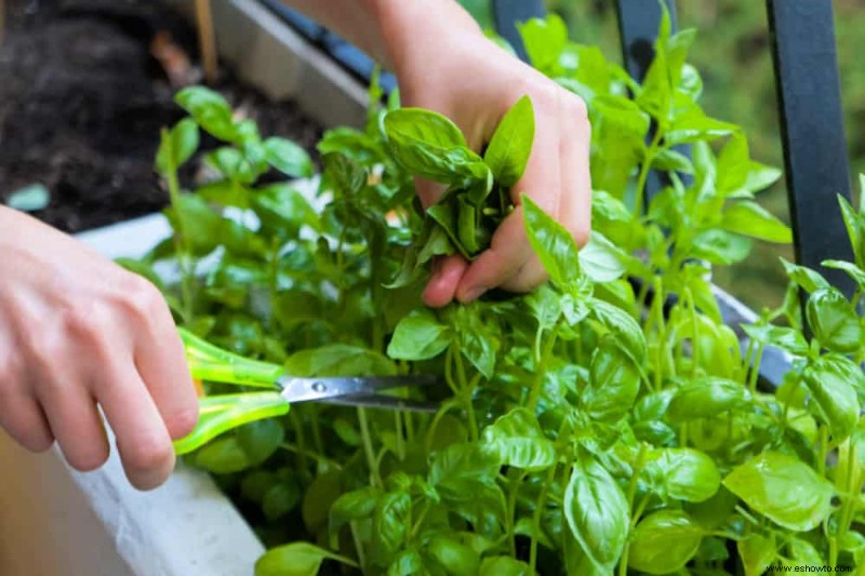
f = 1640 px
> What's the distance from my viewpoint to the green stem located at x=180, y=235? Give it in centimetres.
Roughly 78.7 cm
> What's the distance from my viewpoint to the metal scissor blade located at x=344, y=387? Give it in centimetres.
Roughly 64.3 cm
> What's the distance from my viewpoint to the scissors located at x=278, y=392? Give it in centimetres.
Roughly 63.4 cm
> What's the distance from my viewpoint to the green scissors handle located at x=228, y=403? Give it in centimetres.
Roughly 62.1 cm
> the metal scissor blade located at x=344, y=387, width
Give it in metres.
Roughly 0.009 m
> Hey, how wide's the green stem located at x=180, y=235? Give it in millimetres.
Roughly 4 mm
